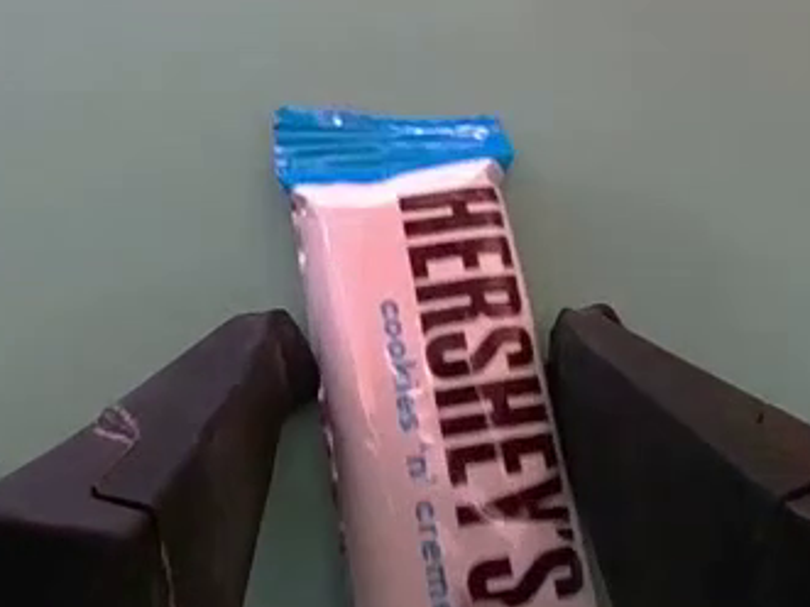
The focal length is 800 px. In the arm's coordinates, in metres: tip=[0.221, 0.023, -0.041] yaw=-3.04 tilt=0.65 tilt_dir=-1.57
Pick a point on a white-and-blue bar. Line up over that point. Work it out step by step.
White-and-blue bar: pixel (417, 417)
Where the gripper would land: (431, 353)
Offset right in the image ≈ -0.003 m
Offset up in the image ≈ -0.009 m
Image right, in the arm's axes = (cos(yaw), sin(yaw)) = (cos(-3.04), sin(-3.04)) = (-0.995, -0.101)
Image up, in the arm's axes = (-sin(yaw), cos(yaw)) = (0.101, -0.995)
Move = offset right × image right + offset up × image up = -0.003 × (-0.995, -0.101) + (-0.009) × (0.101, -0.995) = (0.002, 0.009) m
New position = tip + move = (0.221, 0.023) + (0.002, 0.009) = (0.223, 0.032) m
Length of the move = √(0.002² + 0.009²) = 0.009 m
Lined up before the move (within 0.02 m)? 0.009 < 0.02, so yes
